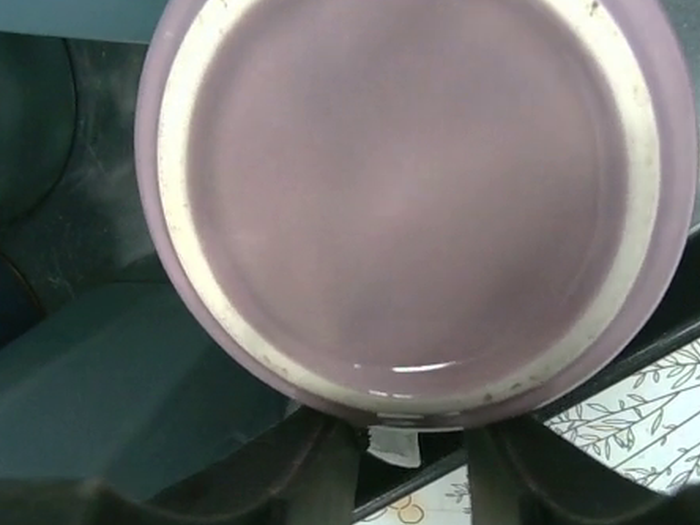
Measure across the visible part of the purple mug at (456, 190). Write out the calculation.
Physical span ~ 8.5 cm
Endpoints: (141, 190), (694, 190)
Span in pixels = 694 - 141 = 553 px
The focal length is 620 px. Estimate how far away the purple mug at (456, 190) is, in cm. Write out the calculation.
Depth = focal length * physical span / span in pixels = 620 * 8.5 / 553 = 9.5 cm
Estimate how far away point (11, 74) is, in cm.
15.0
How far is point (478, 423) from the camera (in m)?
0.11
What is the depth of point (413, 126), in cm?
9.3
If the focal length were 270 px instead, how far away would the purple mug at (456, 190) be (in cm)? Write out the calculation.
Depth = focal length * physical span / span in pixels = 270 * 8.5 / 553 = 4.2 cm
